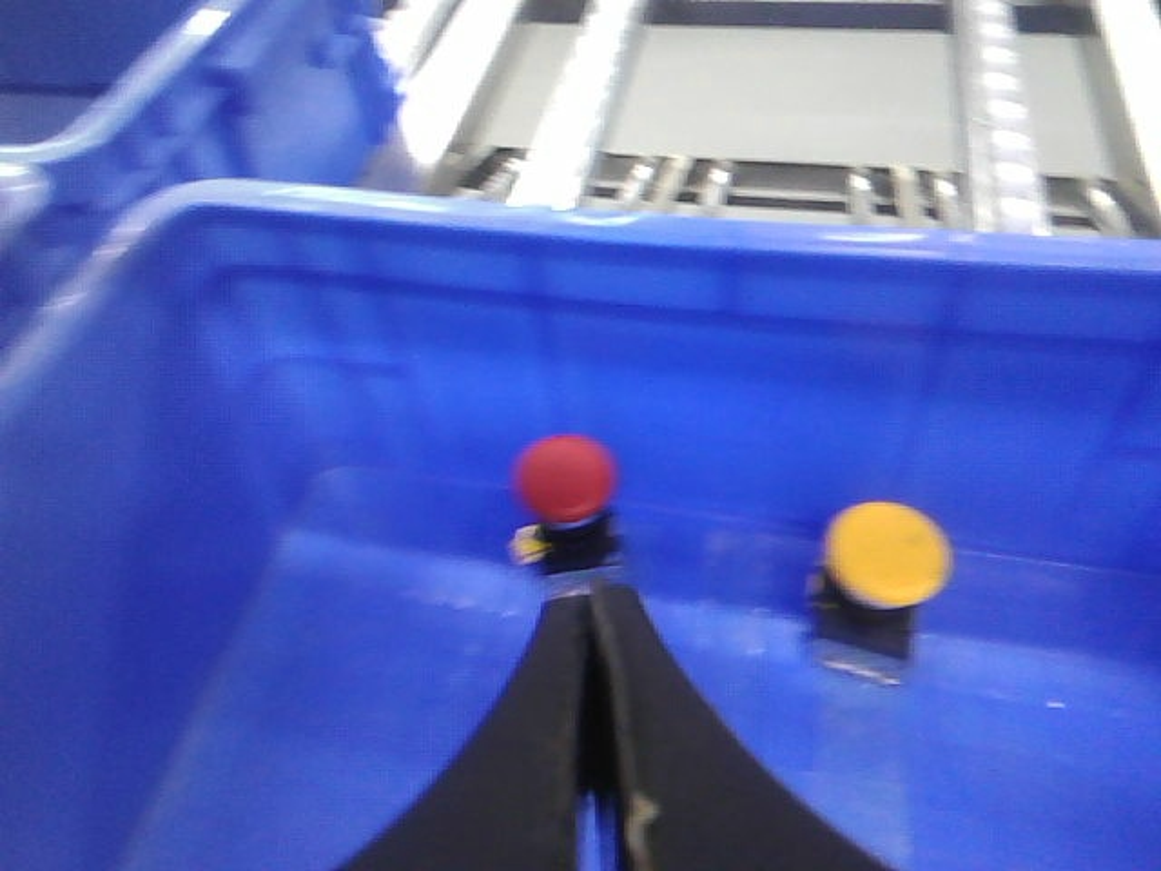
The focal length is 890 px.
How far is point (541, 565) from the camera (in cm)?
33.6
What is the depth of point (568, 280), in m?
0.285
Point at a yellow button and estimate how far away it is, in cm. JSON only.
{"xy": [889, 554], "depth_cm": 27.8}
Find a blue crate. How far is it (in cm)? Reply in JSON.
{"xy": [267, 412], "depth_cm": 35.9}
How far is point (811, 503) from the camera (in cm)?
34.3
